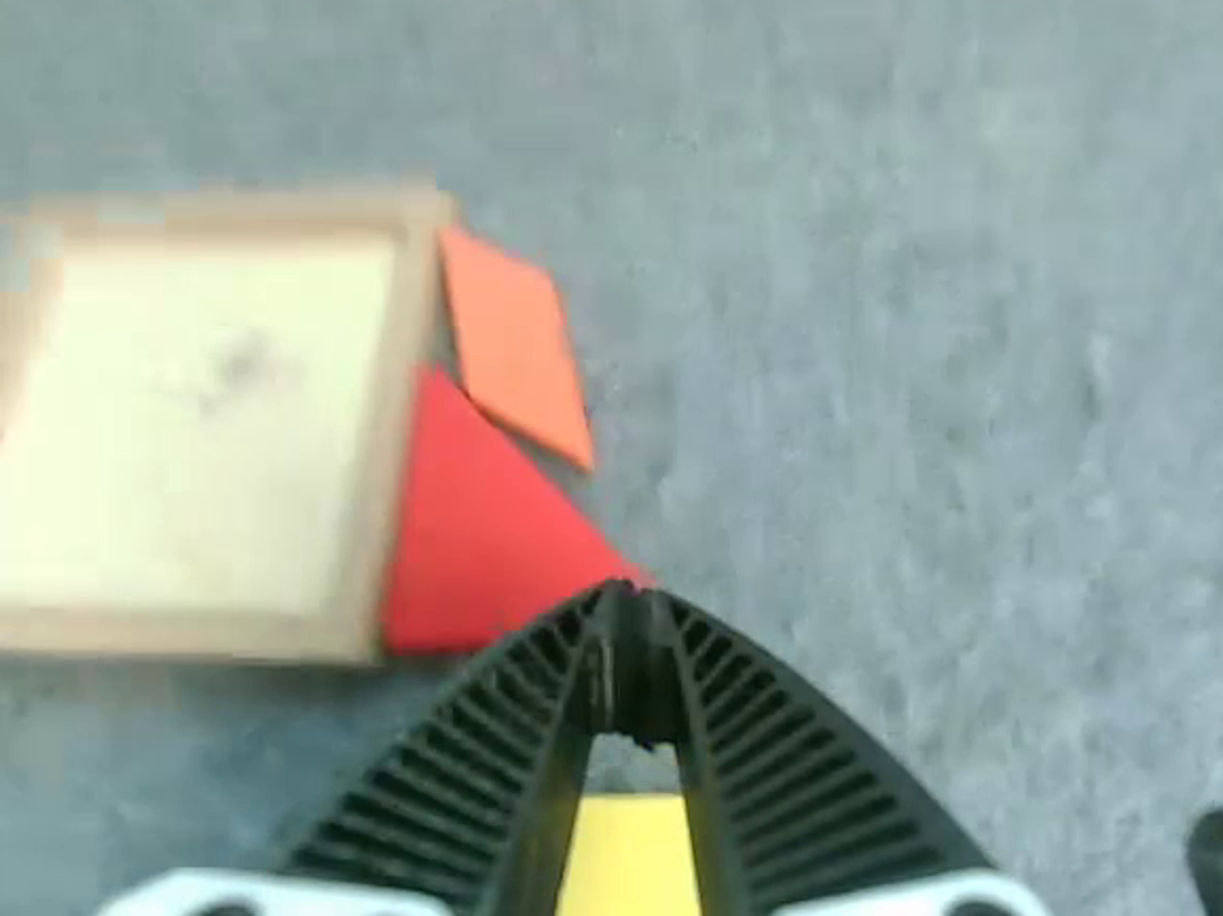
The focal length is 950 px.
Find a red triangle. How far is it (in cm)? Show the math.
Pixel: (496, 548)
Opposite edges: (383, 622), (536, 470)
Span in the image = √((536 - 383)² + (622 - 470)²) = 216 px
True span ≈ 4.7 cm
Depth = focal length · true span / span in the image = 950 · 4.7 / 216 = 20.7 cm
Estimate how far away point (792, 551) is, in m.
0.208
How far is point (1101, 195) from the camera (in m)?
0.231
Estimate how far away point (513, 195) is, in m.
0.258
